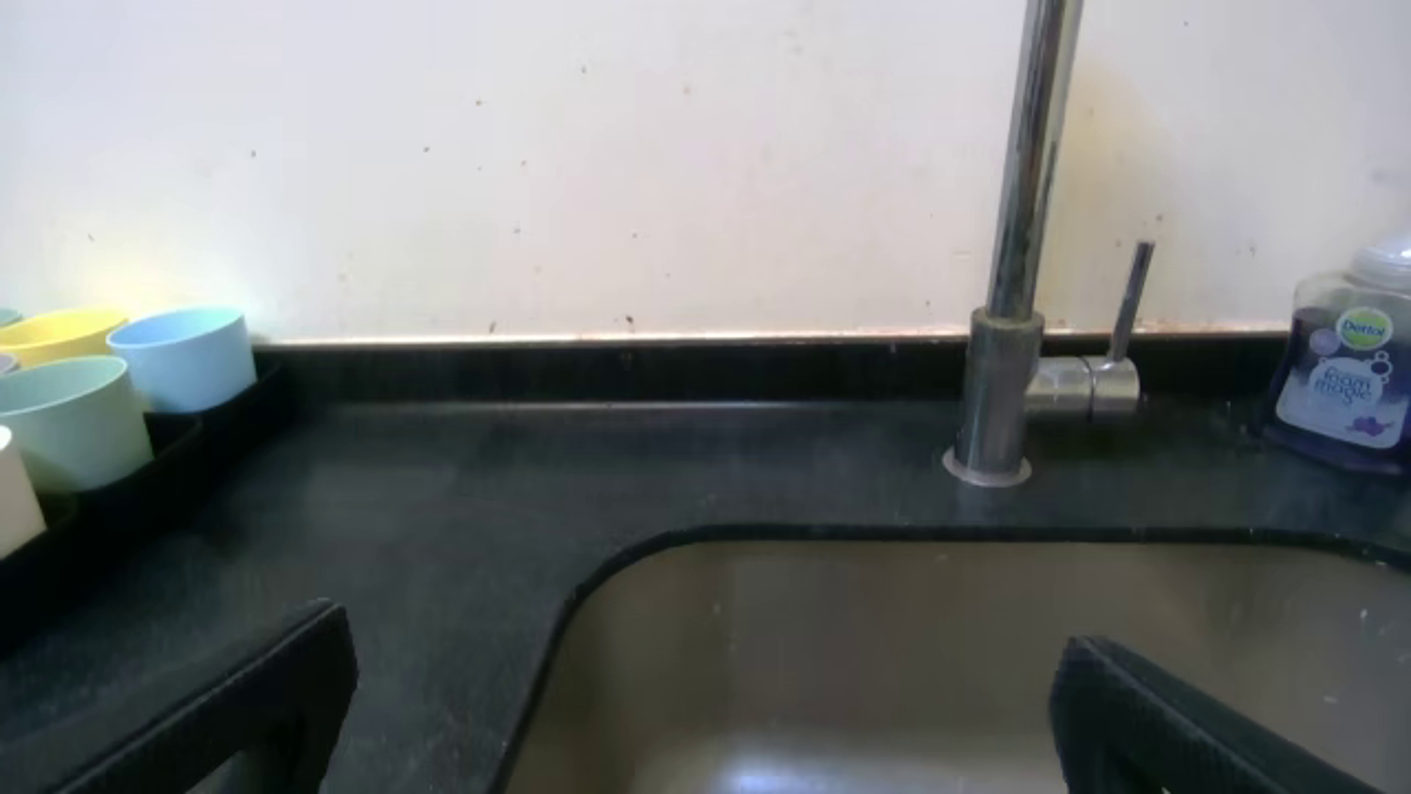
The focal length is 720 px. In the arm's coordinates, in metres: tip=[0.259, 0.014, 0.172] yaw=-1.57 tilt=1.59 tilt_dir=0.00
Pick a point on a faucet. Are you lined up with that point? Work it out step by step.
Faucet: pixel (1030, 243)
Where the gripper would land if it went straight down: below the image
Offset right in the image ≈ 0.158 m
Offset up in the image ≈ 0.291 m
Image right, in the arm's axes = (cos(yaw), sin(yaw)) = (cos(-1.57), sin(-1.57)) = (0.001, -1.000)
Image up, in the arm's axes = (-sin(yaw), cos(yaw)) = (1.000, 0.001)
Move = offset right × image right + offset up × image up = 0.158 × (0.001, -1.000) + 0.291 × (1.000, 0.001) = (0.291, -0.158) m
Target = tip + move = (0.259, 0.014) + (0.291, -0.158) = (0.550, -0.144) m
Length of the move = √(0.291² + (-0.158)²) = 0.331 m
Lined up (within 0.02 m)? 0.331 ≥ 0.02, so no
